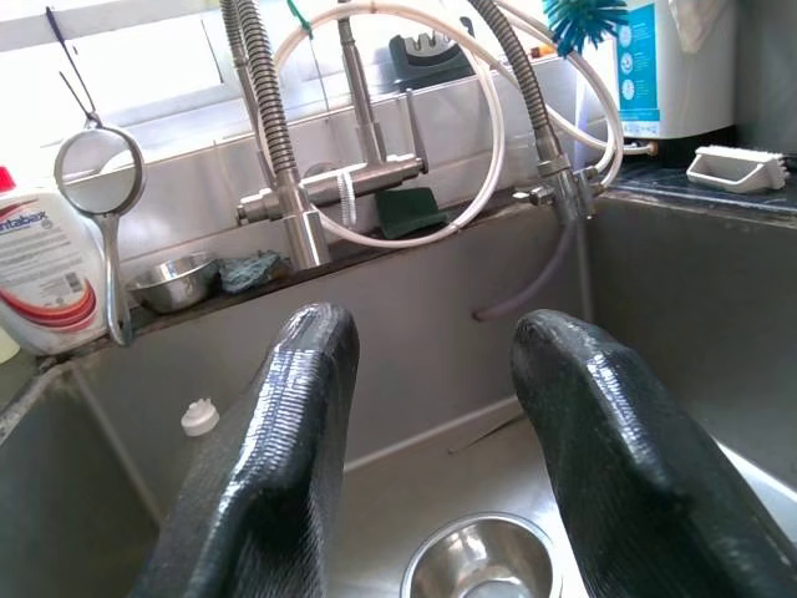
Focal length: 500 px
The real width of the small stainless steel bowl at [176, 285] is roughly 7.5 cm.
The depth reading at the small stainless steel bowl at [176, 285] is 45.2 cm.
